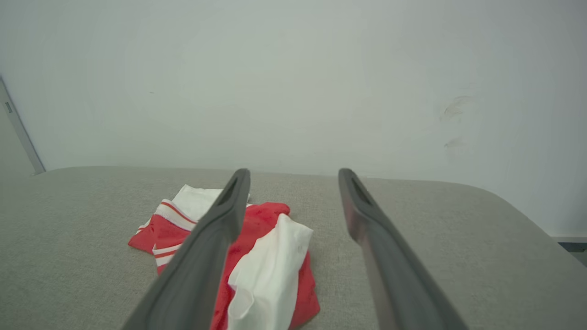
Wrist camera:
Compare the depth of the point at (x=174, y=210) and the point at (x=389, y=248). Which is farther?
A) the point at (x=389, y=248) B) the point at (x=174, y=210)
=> B
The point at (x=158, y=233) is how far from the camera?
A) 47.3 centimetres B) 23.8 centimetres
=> B
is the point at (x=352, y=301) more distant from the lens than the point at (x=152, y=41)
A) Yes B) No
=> B
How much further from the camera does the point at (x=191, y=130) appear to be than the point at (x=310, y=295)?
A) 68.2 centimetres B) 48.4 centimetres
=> B
